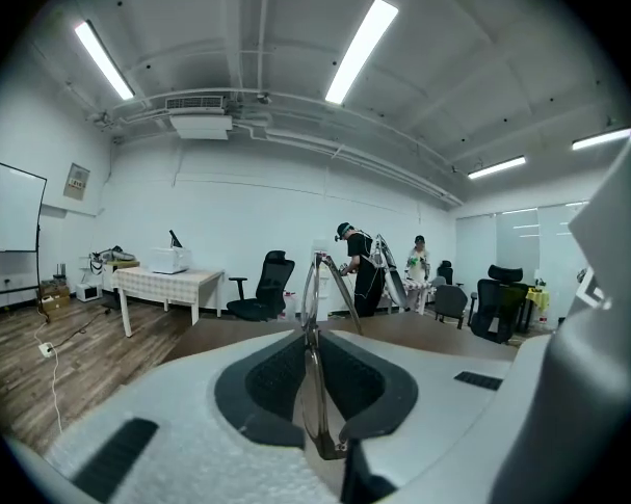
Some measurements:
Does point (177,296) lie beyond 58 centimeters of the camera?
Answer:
yep
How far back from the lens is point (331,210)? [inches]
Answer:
roughly 105.2 inches
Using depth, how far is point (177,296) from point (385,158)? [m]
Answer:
roughly 3.913 meters
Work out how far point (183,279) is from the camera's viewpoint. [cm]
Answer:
roughly 119.4 centimeters
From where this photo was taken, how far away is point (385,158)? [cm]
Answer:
roughly 278.7 centimeters
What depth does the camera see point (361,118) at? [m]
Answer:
roughly 2.308 meters
